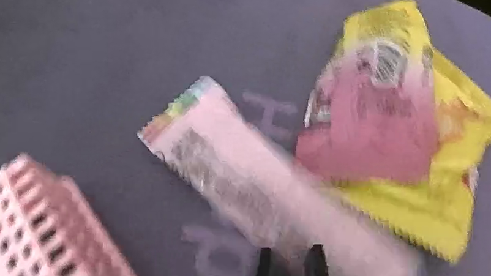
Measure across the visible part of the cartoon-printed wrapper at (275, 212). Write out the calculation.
Physical size: about 3.4 cm
Opposite edges: (251, 241), (308, 174)
Apparent size = sqrt((308 - 251)^2 + (241 - 174)^2) = 88 px
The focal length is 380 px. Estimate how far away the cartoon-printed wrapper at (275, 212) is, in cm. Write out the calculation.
Depth = focal length * physical size / apparent size = 380 * 3.4 / 88 = 14.7 cm
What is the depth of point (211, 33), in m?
0.19
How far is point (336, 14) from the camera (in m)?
0.23
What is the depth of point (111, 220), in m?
0.12
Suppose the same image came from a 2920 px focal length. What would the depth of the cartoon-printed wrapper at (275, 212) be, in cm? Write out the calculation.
Depth = focal length * physical size / apparent size = 2920 * 3.4 / 88 = 112.8 cm
